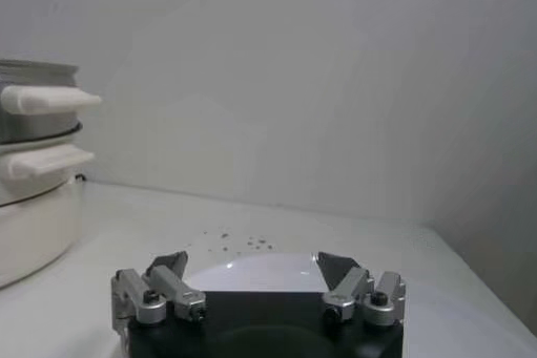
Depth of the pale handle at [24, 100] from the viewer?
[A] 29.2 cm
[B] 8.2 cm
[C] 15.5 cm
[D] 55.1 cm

A

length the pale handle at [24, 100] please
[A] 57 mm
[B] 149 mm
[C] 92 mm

C

